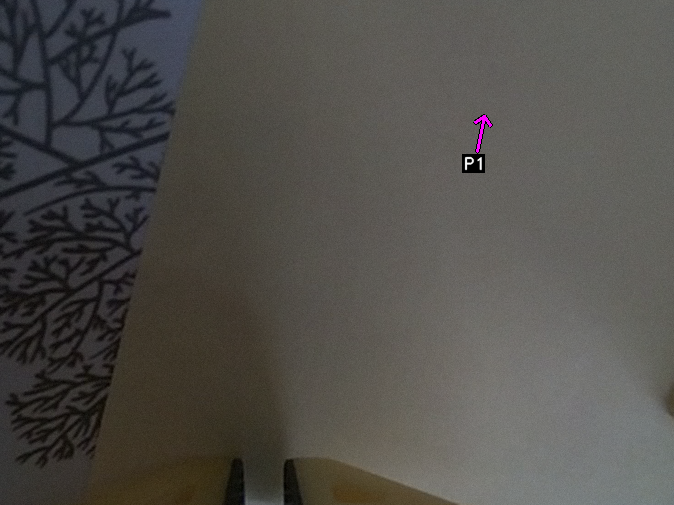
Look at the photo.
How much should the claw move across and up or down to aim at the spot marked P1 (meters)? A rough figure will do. Getting the TCP in line with the spot marked P1 takes 0.03 meters to the right and 0.04 meters up.
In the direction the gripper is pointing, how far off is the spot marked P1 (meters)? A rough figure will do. The along-axis distance from the fingertips to the spot marked P1 works out to 0.02 meters.
